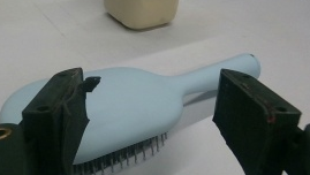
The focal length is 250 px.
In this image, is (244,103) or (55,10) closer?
(244,103)

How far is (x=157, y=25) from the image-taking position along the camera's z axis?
0.340m

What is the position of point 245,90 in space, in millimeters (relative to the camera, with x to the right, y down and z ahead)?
(32, 1, 91)

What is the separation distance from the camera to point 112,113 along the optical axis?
0.151 meters

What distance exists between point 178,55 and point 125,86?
0.134 metres

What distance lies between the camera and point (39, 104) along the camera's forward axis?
0.251 feet

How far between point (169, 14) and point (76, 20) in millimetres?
122

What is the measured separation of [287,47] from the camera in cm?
34.9

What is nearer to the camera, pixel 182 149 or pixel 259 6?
pixel 182 149

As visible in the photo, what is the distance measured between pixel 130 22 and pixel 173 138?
17.4 cm

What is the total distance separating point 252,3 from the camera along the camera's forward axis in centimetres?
47.5

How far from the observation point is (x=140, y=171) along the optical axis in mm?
166

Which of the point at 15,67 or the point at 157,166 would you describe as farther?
the point at 15,67

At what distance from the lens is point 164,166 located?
0.566 feet

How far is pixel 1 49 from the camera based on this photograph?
25.5cm

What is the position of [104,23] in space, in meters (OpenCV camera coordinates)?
(-0.067, -0.083, 0.330)

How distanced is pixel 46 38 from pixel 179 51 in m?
0.154
